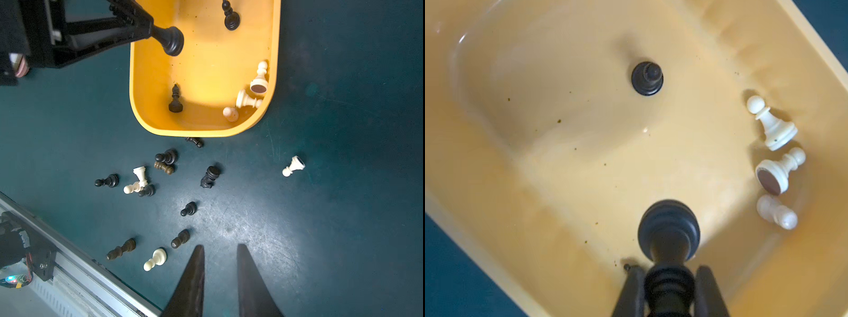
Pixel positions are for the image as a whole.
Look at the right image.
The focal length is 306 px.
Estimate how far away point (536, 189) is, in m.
0.171
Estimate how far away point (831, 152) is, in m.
0.168
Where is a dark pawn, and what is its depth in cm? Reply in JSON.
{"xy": [648, 79], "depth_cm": 18.0}
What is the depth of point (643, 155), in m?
0.184
